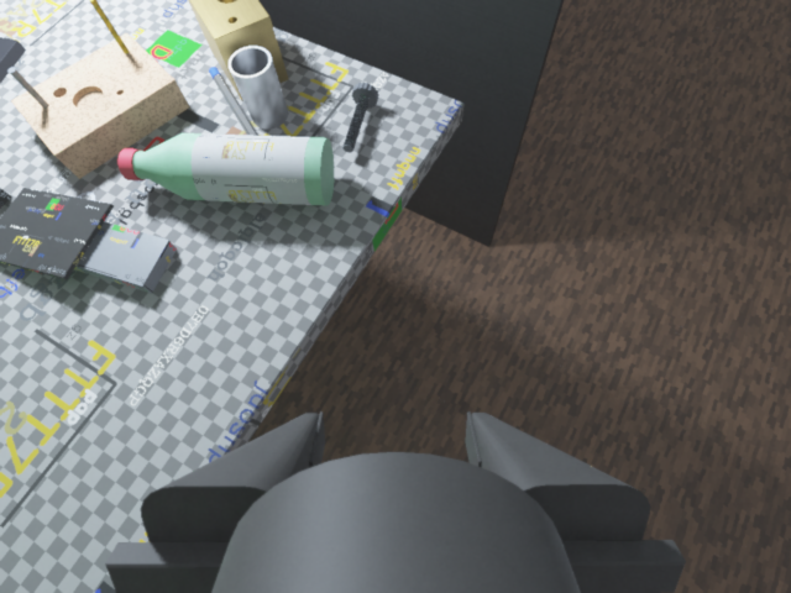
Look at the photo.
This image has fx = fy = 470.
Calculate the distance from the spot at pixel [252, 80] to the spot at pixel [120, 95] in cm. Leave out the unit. 15
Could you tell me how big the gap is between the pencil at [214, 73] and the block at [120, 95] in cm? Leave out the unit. 4
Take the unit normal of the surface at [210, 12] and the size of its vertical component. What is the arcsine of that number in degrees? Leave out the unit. 90
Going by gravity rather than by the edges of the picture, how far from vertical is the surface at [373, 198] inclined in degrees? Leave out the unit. 90
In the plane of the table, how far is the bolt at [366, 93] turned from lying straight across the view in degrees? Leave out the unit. 77
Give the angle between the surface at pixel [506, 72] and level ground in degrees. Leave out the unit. 90
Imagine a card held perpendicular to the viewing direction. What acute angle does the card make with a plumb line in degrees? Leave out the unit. 67
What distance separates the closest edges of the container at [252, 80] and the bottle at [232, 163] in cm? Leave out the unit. 5
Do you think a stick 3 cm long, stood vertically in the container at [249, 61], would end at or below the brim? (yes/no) yes
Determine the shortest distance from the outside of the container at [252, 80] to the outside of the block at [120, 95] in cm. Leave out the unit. 7
